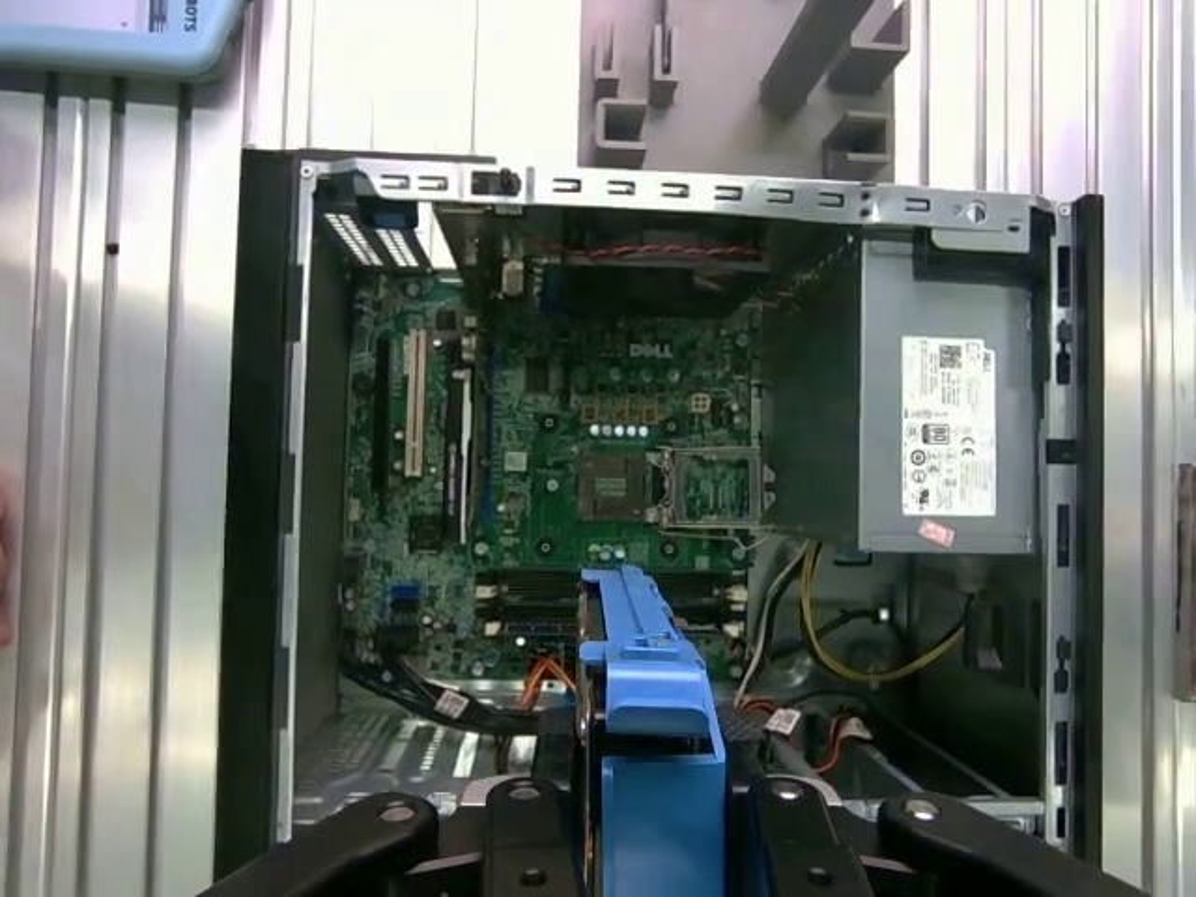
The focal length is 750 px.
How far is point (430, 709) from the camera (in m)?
0.384
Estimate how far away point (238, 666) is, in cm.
28.3
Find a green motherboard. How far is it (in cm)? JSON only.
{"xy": [533, 447], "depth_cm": 45.1}
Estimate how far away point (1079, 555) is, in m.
0.314
